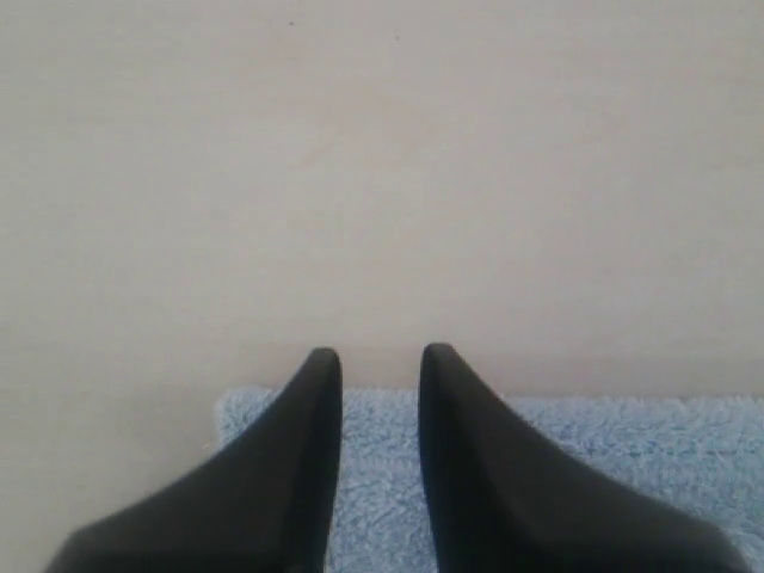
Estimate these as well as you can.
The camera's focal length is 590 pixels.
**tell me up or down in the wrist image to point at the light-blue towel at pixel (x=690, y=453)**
Down.

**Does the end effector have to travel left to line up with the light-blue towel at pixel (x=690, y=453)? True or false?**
False.

